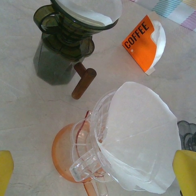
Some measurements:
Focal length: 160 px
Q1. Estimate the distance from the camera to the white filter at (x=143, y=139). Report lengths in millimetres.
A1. The white filter at (x=143, y=139) sits about 195 millimetres away.

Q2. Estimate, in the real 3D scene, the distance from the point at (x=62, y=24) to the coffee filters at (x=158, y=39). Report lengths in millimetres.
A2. Estimated: 291 millimetres.

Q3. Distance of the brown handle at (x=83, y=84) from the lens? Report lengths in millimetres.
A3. It's about 285 millimetres away.

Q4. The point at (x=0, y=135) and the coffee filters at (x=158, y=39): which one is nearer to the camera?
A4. Pretty sure it's the point at (x=0, y=135).

